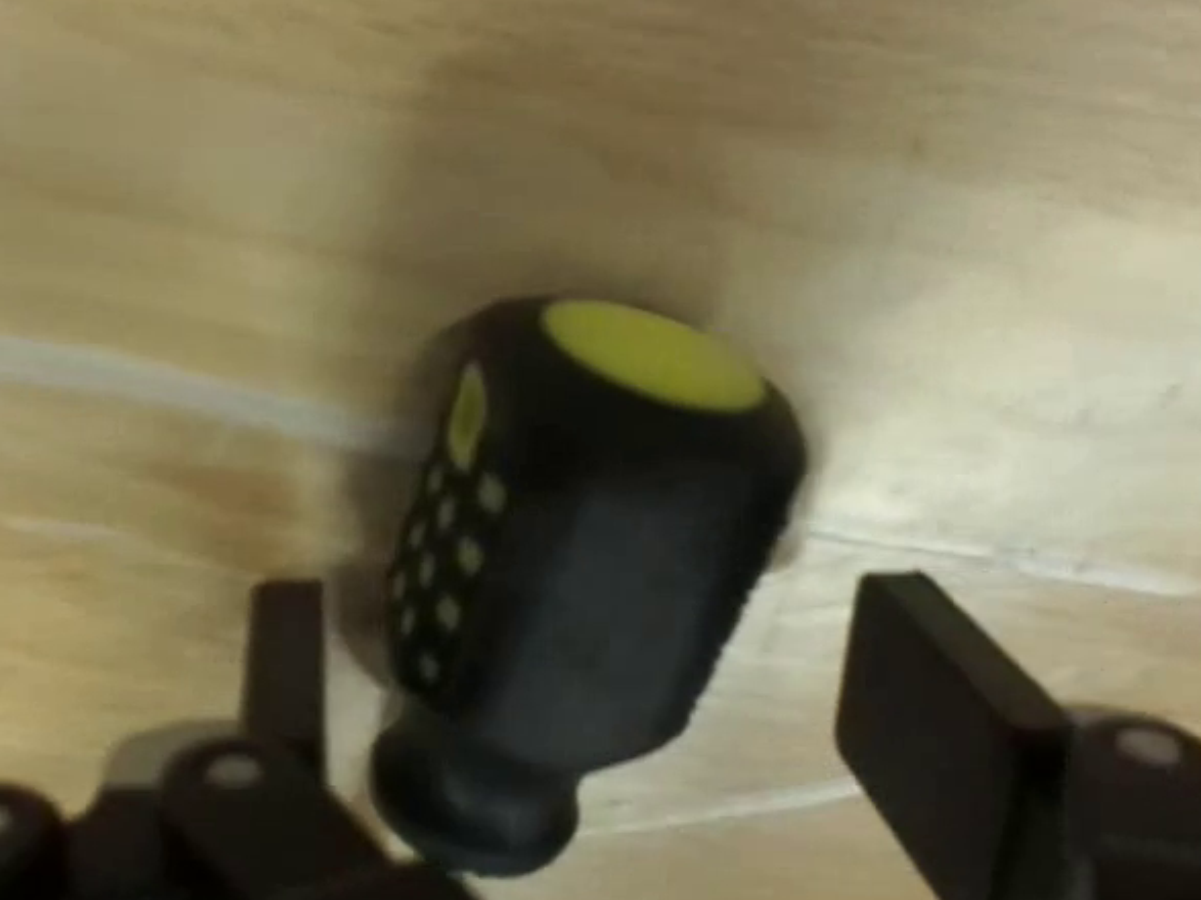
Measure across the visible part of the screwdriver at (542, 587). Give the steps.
Physical span ≈ 3.3 cm
Opposite edges: (394, 541), (724, 645)
Apparent span = √((724 - 394)² + (645 - 541)²) = 346 px
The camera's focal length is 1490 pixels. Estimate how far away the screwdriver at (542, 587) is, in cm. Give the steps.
Distance from the camera = focal length × physical span / apparent span = 1490 × 3.3 / 346 = 14.2 cm
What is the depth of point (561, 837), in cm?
16.0
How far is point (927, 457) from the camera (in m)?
0.163
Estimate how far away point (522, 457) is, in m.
0.130
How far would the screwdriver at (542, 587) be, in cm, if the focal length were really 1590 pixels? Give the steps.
Distance from the camera = focal length × physical span / apparent span = 1590 × 3.3 / 346 = 15.2 cm
